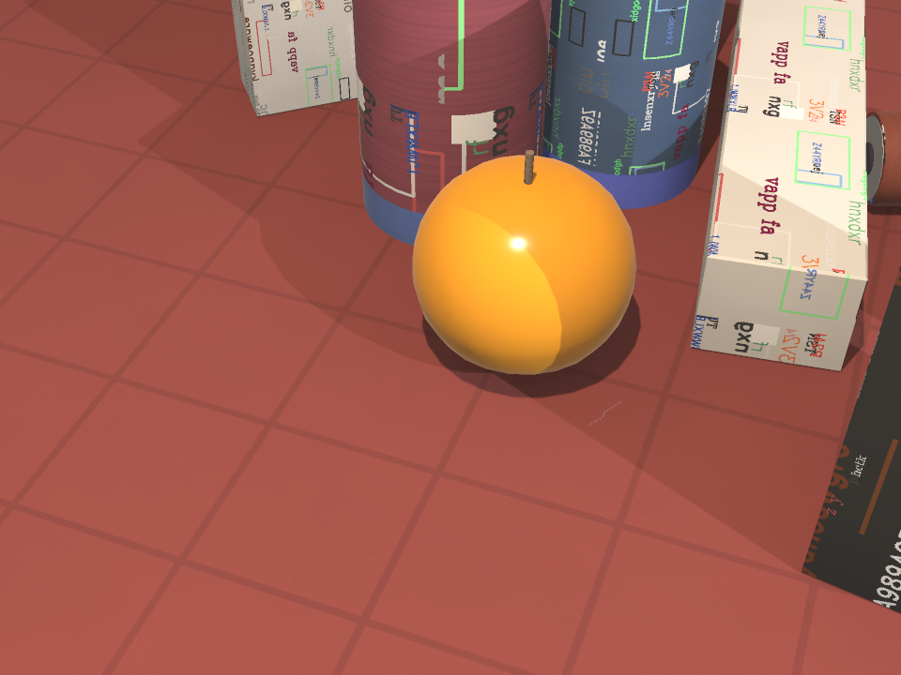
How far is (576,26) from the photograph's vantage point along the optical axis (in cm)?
40.5

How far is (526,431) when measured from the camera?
368 millimetres

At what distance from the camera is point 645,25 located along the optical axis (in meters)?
0.396

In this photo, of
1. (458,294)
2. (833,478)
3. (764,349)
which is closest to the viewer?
(833,478)

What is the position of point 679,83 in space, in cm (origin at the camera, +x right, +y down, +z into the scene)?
(7.6, -8.4, 41.4)

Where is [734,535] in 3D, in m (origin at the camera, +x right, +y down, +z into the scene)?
(0.077, 0.054, 0.340)

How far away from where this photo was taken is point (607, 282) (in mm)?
351

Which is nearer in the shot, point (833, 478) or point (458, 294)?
point (833, 478)

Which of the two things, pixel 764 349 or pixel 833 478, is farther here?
pixel 764 349

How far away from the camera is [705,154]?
18.53 inches

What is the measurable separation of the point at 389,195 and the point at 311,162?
5.7 cm

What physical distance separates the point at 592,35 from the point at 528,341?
0.373 ft

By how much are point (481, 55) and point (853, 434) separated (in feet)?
0.531

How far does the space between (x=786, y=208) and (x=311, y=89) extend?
0.197m

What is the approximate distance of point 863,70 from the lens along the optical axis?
44.2 centimetres

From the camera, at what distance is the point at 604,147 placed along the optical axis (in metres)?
0.429

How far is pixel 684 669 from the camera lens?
12.20 inches

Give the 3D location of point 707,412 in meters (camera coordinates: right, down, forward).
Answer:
(0.077, 0.022, 0.374)

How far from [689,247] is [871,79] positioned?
0.461 ft

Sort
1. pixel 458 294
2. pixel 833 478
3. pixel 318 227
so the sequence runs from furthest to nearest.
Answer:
1. pixel 318 227
2. pixel 458 294
3. pixel 833 478

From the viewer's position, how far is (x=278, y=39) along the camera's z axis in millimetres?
468

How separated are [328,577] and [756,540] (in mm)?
116
